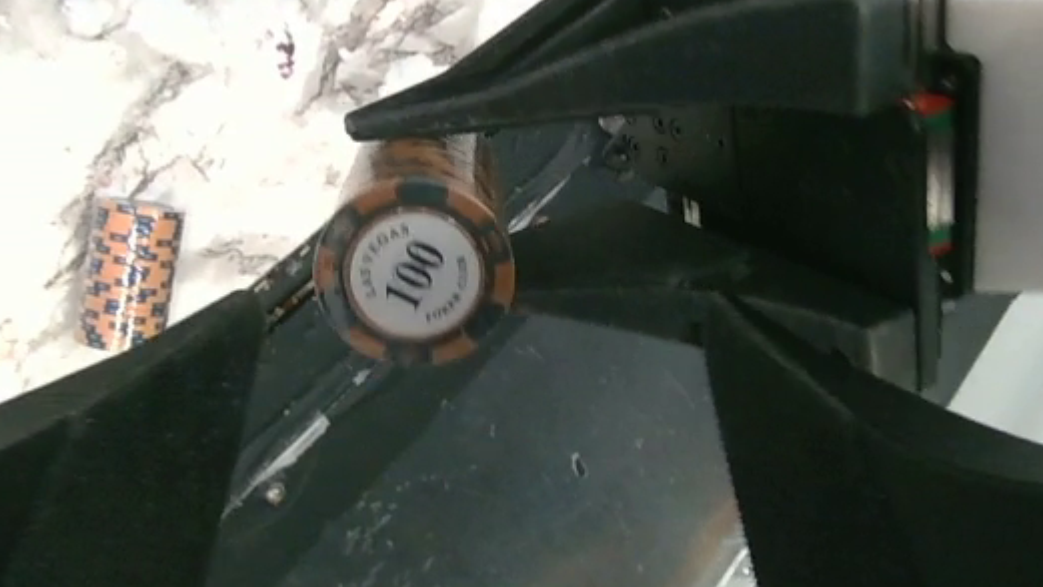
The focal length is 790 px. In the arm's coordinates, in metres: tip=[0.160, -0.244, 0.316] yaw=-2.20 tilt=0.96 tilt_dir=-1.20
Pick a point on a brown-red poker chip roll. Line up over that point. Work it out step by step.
Brown-red poker chip roll: pixel (135, 237)
Spot straight below the gripper: (449, 296)
Error right in the picture ≈ -0.007 m
Error up in the picture ≈ -0.019 m, ignoring height (the point only appears above the landing spot because of the viewpoint)
Picture right, in the arm's axes = (cos(yaw), sin(yaw)) = (cos(-2.20), sin(-2.20)) = (-0.589, -0.808)
Picture up, in the arm's axes = (-sin(yaw), cos(yaw)) = (0.808, -0.589)
Move = error right × picture right + error up × picture up = -0.007 × (-0.589, -0.808) + (-0.019) × (0.808, -0.589) = (-0.011, 0.017) m
New position = tip + move = (0.160, -0.244) + (-0.011, 0.017) = (0.149, -0.227) m
Distance to move = √((-0.011)² + 0.017²) = 0.02025 m
Lined up to begin with (within 0.02 m)? 0.02025 ≥ 0.02, so no
